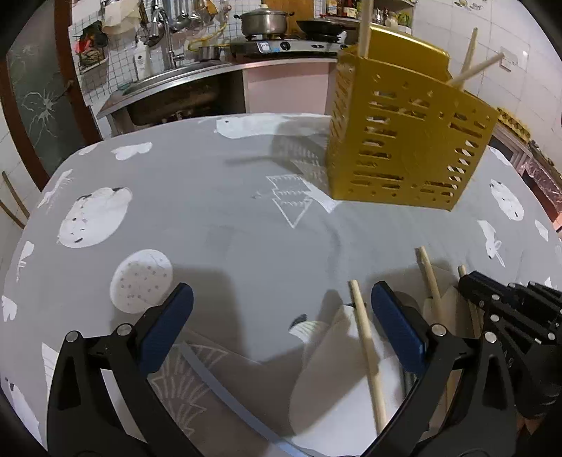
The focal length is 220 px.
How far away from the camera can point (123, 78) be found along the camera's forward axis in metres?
0.80

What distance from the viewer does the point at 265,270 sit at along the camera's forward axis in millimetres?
153

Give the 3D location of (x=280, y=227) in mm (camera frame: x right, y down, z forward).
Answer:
(0, 3, 175)

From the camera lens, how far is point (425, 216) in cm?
18.7

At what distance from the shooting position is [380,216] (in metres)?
0.19

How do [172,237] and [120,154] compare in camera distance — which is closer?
[172,237]

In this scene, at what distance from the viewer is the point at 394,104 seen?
12.3cm

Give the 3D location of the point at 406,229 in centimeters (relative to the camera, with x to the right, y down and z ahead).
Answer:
(11.5, 0.5, 17.7)

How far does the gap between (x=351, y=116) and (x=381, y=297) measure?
12.2 cm

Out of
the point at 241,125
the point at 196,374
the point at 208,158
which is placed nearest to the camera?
the point at 196,374

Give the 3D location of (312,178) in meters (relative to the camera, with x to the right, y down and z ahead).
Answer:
(0.031, -0.046, 0.214)

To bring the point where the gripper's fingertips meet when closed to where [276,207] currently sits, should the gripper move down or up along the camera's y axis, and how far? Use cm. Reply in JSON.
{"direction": "up", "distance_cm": 4.9}

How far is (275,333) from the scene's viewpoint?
0.12 metres

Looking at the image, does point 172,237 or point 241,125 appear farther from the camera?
point 241,125

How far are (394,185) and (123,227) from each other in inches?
10.36

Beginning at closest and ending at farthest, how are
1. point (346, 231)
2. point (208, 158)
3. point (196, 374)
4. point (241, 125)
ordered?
point (196, 374) → point (346, 231) → point (208, 158) → point (241, 125)

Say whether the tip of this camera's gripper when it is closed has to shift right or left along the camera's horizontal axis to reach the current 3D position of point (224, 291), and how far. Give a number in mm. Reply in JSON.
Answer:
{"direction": "left", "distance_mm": 38}

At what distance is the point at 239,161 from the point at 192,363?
19.9 centimetres

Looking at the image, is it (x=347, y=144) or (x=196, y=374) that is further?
(x=347, y=144)

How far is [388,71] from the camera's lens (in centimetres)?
10.5

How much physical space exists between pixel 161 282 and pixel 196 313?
1.54 inches

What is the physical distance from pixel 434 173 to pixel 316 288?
153 millimetres

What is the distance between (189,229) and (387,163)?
0.18 m

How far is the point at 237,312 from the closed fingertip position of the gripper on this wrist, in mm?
37

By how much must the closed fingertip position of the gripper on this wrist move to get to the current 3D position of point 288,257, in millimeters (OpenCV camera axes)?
(6, -10, 29)

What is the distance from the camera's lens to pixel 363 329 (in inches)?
4.84

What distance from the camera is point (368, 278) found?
0.15 meters
